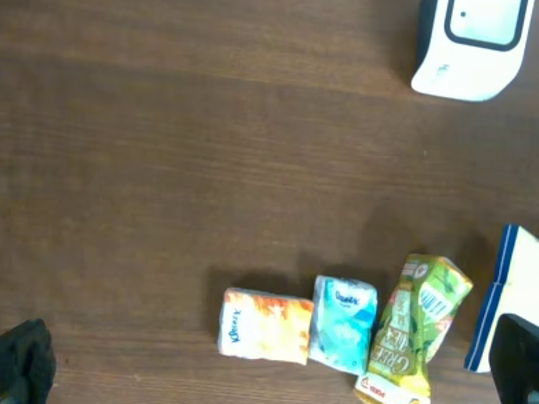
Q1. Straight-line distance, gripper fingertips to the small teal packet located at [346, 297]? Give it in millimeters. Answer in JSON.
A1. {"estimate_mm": 292}

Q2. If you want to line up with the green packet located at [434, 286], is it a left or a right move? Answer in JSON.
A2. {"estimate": "right"}

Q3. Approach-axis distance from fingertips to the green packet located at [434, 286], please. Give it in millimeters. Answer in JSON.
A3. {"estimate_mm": 215}

